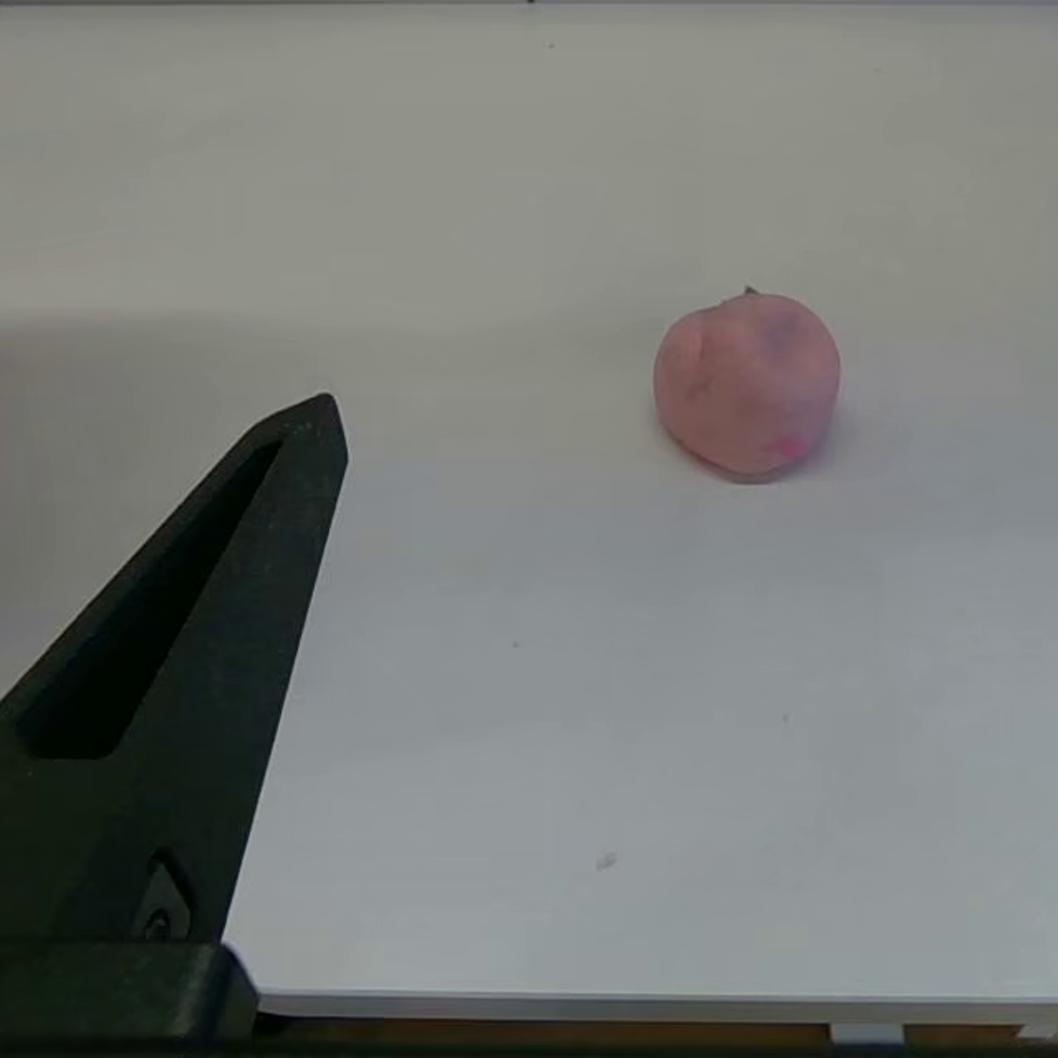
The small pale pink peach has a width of 7 centimetres.
